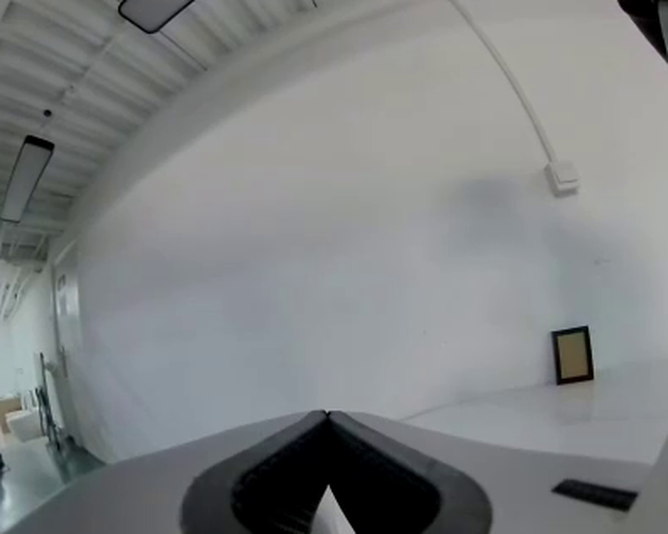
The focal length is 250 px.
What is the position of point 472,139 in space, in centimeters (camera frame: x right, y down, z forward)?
(42.6, -40.0, 70.2)

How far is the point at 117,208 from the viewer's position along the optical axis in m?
1.405

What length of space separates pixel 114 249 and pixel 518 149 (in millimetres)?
2135

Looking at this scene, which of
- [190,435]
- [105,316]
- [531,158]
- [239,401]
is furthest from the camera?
[105,316]

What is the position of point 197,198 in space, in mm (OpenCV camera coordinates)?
(-634, -328, 1097)

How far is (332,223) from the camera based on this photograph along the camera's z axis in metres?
0.845

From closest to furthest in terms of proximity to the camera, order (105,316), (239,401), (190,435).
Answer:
1. (239,401)
2. (190,435)
3. (105,316)

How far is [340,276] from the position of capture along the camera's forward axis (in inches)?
32.22

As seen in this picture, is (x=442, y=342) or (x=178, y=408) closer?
(x=442, y=342)

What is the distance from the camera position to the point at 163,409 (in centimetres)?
110.8

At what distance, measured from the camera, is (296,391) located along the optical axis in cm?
84.0

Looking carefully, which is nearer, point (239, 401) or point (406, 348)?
point (406, 348)

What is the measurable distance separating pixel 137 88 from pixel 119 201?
29.06 inches

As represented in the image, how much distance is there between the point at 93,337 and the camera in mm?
1463

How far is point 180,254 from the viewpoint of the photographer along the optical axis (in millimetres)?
1109

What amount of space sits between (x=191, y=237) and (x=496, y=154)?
1226mm

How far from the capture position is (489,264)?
66.3 centimetres

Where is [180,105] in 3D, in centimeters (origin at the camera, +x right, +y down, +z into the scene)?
(-89.6, -97.1, 125.3)

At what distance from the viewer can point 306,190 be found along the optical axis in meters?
0.890

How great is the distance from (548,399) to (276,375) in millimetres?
874

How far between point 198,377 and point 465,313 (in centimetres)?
111.0

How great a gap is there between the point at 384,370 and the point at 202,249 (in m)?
0.897

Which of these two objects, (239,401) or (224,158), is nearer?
(239,401)
